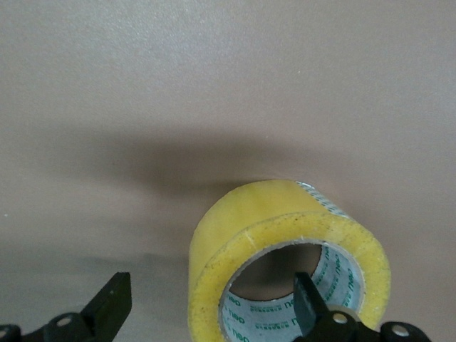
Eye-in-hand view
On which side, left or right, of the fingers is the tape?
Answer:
right
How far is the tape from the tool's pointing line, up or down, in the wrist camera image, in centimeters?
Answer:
up by 4.6
